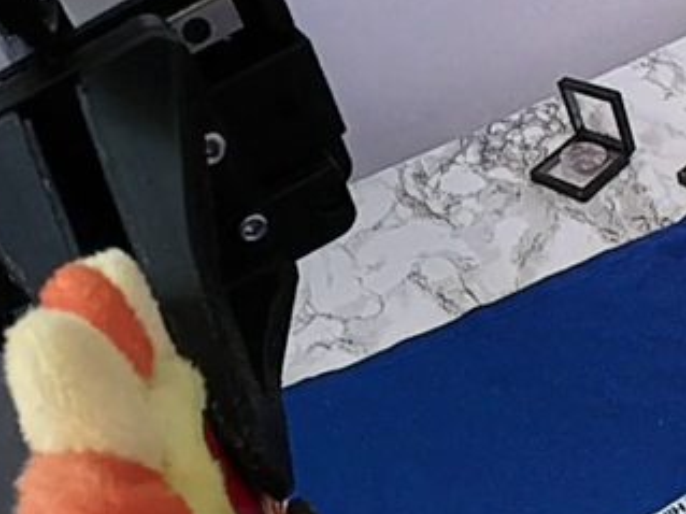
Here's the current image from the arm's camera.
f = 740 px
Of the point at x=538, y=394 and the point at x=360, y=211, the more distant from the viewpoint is the point at x=360, y=211.
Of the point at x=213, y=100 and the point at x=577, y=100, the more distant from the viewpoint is the point at x=577, y=100.
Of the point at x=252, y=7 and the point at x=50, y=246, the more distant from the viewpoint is the point at x=252, y=7.
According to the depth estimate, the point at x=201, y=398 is 3 inches from the camera.
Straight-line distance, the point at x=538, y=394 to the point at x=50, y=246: 17 inches.
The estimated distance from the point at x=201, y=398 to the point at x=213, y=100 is 3 inches.
